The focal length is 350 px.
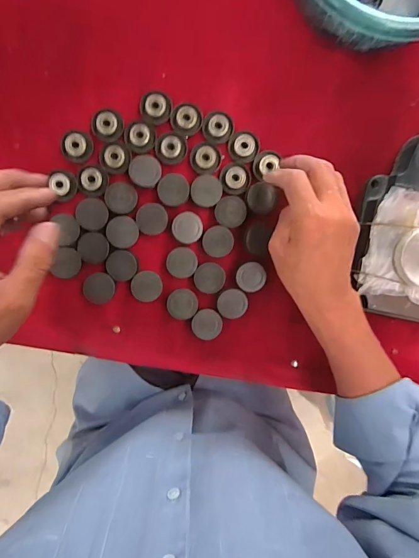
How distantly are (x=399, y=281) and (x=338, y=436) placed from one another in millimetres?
182

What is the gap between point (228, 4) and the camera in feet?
1.17

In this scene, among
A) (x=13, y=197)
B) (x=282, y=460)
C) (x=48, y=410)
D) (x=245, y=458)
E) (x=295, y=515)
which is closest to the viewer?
(x=13, y=197)

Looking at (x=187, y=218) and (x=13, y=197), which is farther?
(x=187, y=218)

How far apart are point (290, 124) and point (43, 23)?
27.8 centimetres

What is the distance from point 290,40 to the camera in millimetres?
366

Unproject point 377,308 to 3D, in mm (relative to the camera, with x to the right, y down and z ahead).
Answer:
(178, 31, 373)

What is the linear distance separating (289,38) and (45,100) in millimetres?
263

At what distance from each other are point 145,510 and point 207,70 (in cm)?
41.5

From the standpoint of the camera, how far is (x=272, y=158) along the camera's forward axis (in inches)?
14.54

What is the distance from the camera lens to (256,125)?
376mm

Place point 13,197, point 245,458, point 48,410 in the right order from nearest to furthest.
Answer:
point 13,197
point 245,458
point 48,410

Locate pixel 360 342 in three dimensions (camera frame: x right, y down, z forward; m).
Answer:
(0.141, 0.060, 0.328)

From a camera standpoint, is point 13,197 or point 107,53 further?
point 107,53

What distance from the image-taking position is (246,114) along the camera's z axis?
1.228ft

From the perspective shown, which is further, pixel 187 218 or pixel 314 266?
pixel 187 218

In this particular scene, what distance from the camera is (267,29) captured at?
362 mm

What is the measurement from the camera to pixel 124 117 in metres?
0.38

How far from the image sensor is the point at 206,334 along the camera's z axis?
0.37 metres

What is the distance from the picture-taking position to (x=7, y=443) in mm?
1064

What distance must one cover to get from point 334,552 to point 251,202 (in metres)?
0.30

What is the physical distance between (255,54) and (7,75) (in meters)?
0.26

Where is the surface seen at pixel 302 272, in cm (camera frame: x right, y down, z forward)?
(8.2, -0.6, 30.9)
